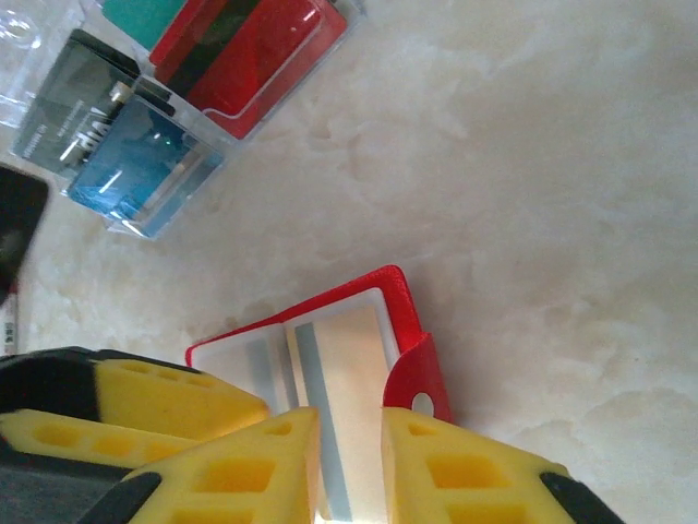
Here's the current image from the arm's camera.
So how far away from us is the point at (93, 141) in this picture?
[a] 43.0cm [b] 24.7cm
b
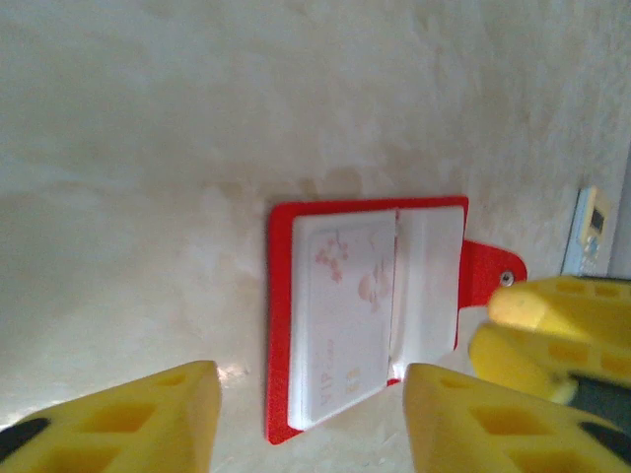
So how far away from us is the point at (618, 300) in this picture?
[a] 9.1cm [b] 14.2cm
b
